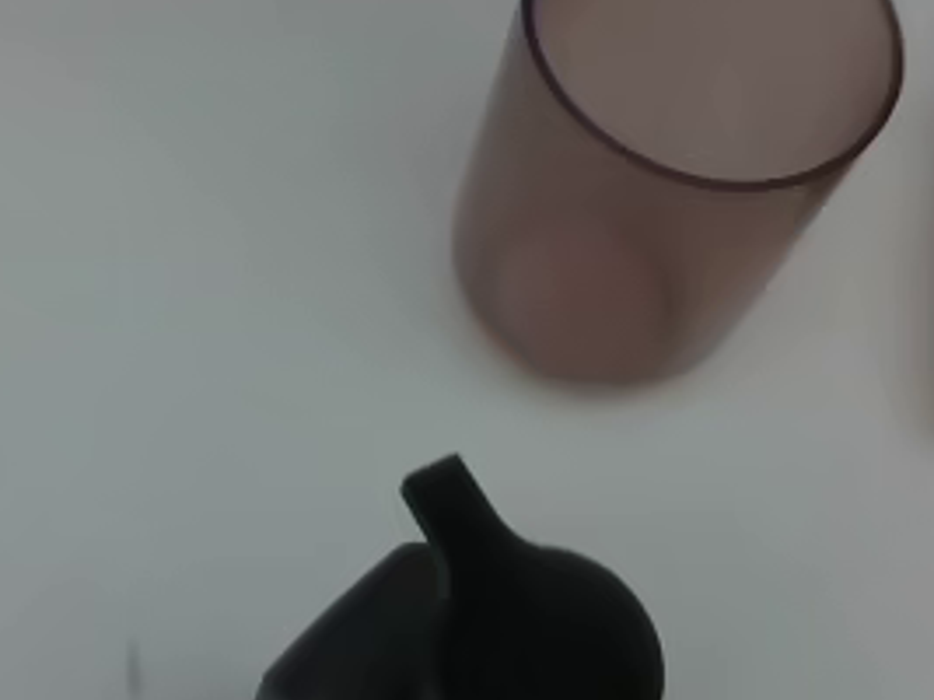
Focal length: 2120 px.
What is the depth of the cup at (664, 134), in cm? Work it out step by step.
Actual size ≈ 6.6 cm
Edges: (516, 23), (796, 233)
Size in the image = √((796 − 516)² + (233 − 23)²) = 350 px
Distance from the camera = focal length × actual size / size in the image = 2120 × 6.6 / 350 = 40.0 cm
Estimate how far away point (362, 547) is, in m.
0.45
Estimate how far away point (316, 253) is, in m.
0.48
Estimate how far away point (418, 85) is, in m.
0.51
